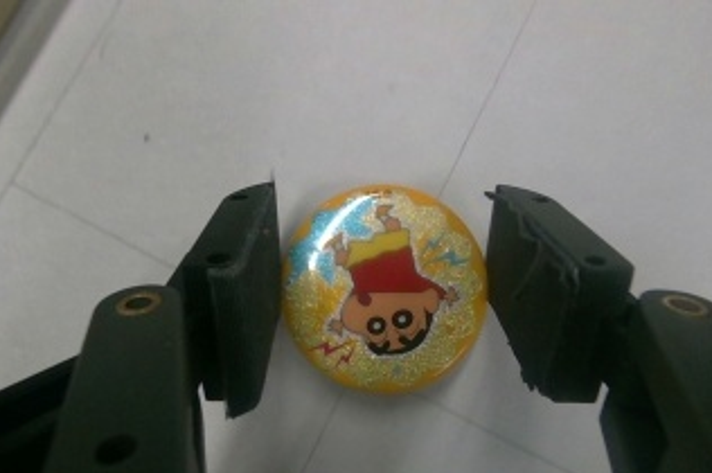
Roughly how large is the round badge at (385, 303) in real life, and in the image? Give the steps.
Physical size ≈ 4.0 cm
Endpoints: (385, 185), (385, 390)
Apparent size = 390 − 185 = 205 px
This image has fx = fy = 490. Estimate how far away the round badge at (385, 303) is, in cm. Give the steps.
Distance from the camera = focal length × physical size ÷ apparent size = 490 × 4.0 ÷ 205 = 9.6 cm
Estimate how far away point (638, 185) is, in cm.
11.8
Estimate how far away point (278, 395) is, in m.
0.112
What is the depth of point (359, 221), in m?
0.095
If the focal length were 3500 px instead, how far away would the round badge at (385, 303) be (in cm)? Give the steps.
Distance from the camera = focal length × physical size ÷ apparent size = 3500 × 4.0 ÷ 205 = 68.3 cm
